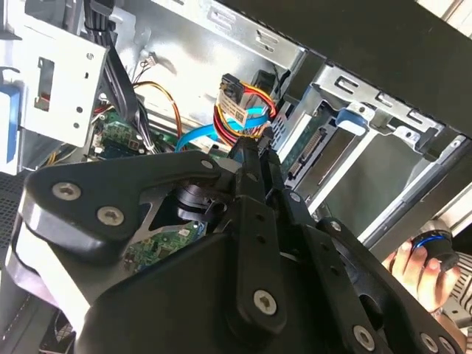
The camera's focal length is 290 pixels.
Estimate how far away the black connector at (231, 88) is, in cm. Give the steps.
Actual span ~ 1.2 cm
Opposite edges: (226, 94), (239, 81)
Span in pixels = sqrt((239 - 226)**2 + (94 - 81)**2) = 18 px
Distance = focal length * actual span / span in pixels = 290 * 1.2 / 18 = 19.3 cm
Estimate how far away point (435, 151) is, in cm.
16.8
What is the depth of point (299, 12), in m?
0.126
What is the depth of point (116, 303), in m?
0.055
